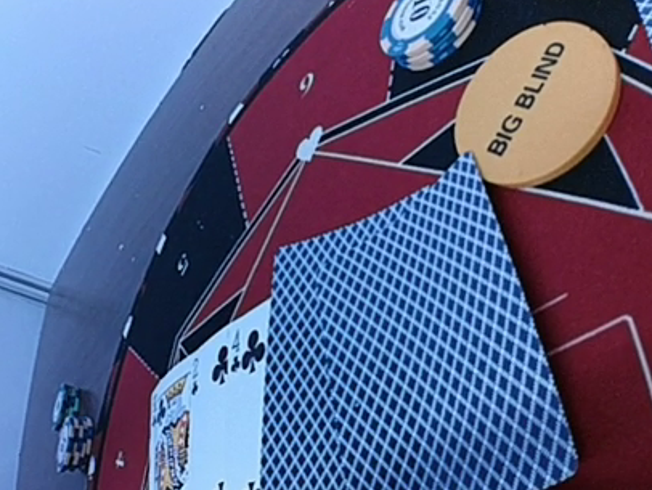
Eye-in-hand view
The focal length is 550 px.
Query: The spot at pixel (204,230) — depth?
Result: That's 10.9in.
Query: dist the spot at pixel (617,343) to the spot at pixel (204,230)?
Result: Estimated: 8.7in.
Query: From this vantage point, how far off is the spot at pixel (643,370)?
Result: 3.3in.
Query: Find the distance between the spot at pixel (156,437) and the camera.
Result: Looks like 9.2in.
